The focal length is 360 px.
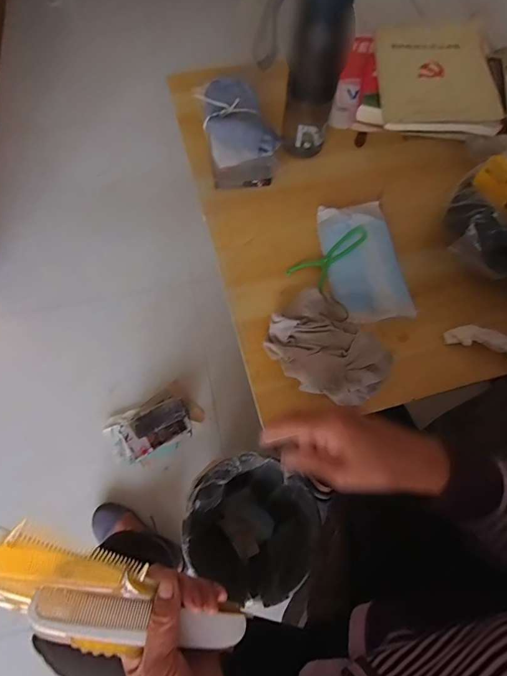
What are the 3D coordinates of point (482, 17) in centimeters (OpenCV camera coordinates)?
(56.0, -78.5, 88.5)

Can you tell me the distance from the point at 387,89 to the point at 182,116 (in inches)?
13.92

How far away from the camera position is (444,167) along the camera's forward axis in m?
0.635

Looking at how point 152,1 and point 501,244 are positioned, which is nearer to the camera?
point 501,244

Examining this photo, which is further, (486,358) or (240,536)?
(240,536)

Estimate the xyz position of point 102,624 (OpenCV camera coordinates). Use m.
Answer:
(-0.114, 0.215, 0.268)

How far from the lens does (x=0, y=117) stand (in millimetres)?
1369

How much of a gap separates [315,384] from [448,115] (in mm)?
515

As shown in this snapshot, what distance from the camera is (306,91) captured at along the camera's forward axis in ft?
1.707

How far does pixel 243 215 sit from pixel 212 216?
4.7 centimetres

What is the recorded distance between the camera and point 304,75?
497mm

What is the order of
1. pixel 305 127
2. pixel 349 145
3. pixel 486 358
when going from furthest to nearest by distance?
pixel 349 145, pixel 305 127, pixel 486 358

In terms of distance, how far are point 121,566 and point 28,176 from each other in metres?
1.530

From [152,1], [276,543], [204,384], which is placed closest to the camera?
[276,543]

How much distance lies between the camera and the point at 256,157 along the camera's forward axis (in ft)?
1.792

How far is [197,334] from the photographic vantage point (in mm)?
1034

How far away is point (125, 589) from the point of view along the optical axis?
27.8 cm

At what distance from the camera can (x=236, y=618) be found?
0.297 metres

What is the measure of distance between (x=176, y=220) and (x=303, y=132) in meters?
0.777

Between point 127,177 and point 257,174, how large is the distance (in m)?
0.967

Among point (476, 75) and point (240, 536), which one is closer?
point (476, 75)

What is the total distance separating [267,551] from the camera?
694 mm

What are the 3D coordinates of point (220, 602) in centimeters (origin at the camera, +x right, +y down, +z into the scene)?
(-2.7, 22.0, 29.6)
